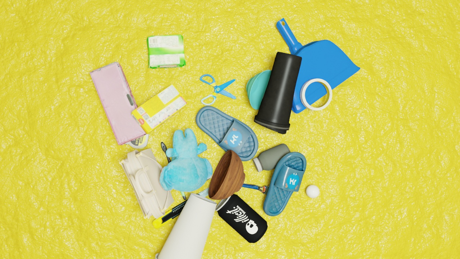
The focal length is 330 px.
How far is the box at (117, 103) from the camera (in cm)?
95.2
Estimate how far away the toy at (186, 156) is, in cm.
94.1
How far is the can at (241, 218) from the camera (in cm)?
96.3
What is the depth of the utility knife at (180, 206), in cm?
98.2
